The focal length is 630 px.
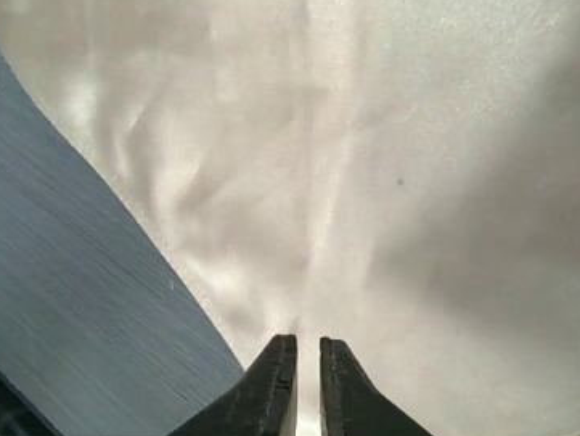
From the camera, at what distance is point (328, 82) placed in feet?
0.528

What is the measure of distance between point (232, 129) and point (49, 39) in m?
0.092

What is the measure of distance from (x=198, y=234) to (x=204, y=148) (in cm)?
3.2

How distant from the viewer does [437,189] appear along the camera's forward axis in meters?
0.150

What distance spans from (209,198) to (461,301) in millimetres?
90

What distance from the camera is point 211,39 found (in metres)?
0.183

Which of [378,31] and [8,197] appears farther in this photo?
[8,197]

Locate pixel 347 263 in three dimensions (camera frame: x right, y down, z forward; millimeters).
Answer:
(16, 13, 176)

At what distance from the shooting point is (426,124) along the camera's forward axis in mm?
147

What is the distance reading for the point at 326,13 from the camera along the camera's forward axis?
0.155 m

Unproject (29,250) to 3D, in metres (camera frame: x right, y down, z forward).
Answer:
(-0.126, 0.016, 0.310)

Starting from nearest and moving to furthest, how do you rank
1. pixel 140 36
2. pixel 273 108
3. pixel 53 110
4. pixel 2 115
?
pixel 273 108 → pixel 140 36 → pixel 53 110 → pixel 2 115

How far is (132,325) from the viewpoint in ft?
0.887

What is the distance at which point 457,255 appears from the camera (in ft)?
0.500

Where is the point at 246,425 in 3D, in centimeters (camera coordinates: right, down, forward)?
(-0.6, 2.9, 8.7)

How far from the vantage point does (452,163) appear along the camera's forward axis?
14.5cm

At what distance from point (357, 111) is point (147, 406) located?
0.627 feet

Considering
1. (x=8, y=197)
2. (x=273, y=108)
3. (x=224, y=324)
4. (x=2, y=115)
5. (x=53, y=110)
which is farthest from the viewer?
(x=8, y=197)

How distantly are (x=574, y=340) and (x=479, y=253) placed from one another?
0.096 feet

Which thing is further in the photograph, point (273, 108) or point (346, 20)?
point (273, 108)

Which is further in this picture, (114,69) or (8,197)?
(8,197)

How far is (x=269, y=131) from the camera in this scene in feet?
0.589

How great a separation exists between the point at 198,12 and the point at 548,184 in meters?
0.107
